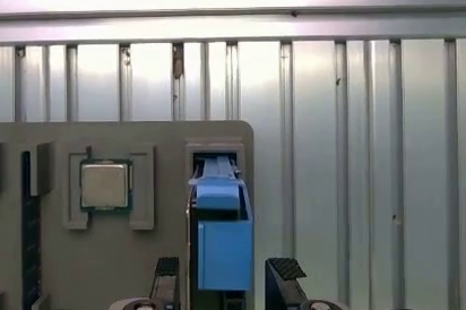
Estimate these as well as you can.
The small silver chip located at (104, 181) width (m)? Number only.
0.03
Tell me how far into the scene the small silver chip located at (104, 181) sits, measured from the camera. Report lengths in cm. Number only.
31
